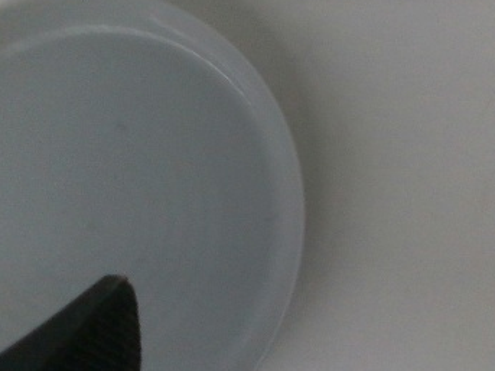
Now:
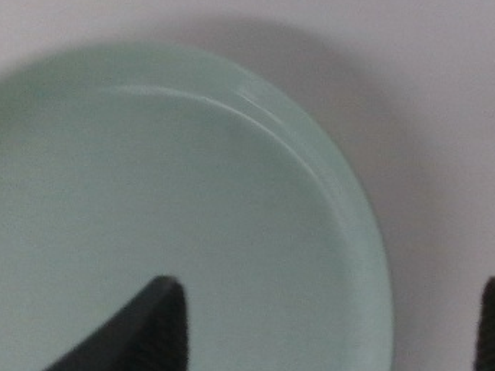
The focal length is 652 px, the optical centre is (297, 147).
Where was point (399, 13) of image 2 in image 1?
out of view
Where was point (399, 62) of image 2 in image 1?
out of view
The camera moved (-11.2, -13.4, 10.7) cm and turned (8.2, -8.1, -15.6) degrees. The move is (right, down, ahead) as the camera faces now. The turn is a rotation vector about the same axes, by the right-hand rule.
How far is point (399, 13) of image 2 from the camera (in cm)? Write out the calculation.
In image 1: out of view, so can't triangulate
Estimated depth ≈ 23.4 cm
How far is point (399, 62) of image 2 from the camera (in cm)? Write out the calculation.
In image 1: out of view, so can't triangulate
Estimated depth ≈ 22.9 cm
